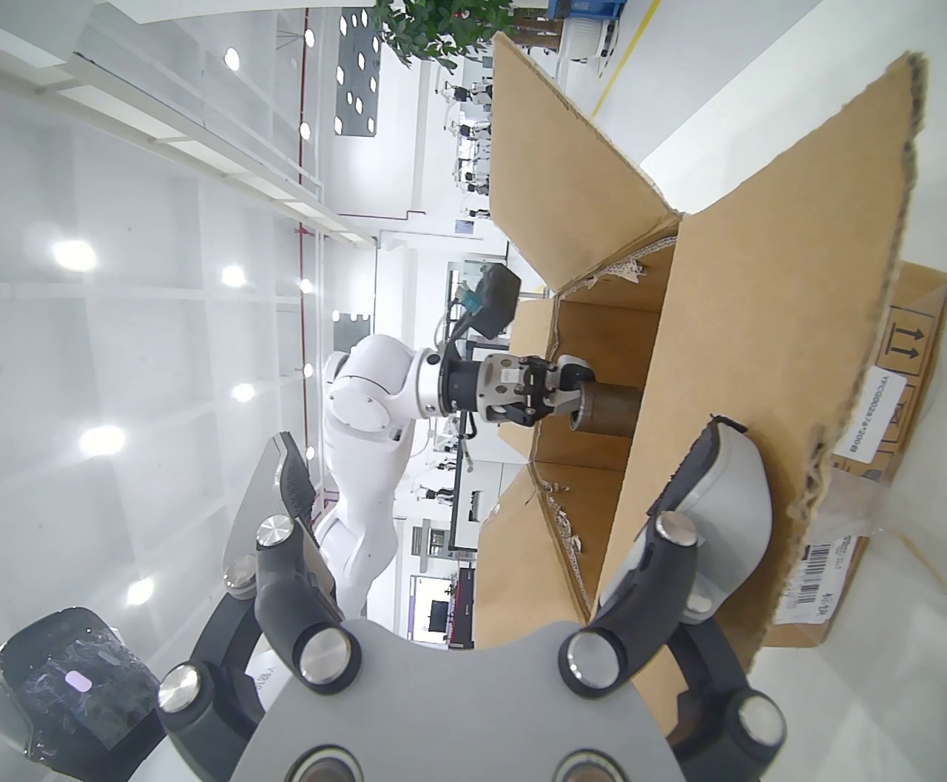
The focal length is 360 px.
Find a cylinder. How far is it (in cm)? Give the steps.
Location: (602, 412)
Edge pixels: (602, 434), (609, 384)
Span in the image = sqrt((609 - 602)^2 + (434 - 384)^2) = 50 px
True span ≈ 5.0 cm
Depth = focal length * true span / span in the image = 360 * 5.0 / 50 = 36.0 cm
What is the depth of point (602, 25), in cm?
203.8
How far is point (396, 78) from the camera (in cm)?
429.7
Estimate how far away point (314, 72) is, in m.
4.247
